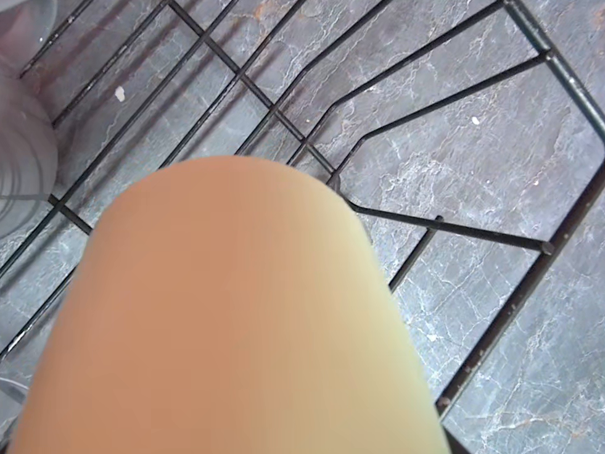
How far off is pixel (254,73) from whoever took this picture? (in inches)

9.5

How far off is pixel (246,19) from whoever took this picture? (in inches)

9.3

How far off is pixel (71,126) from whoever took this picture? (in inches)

7.9

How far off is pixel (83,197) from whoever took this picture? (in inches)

8.2

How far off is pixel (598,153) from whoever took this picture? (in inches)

13.9

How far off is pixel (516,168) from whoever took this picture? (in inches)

12.7

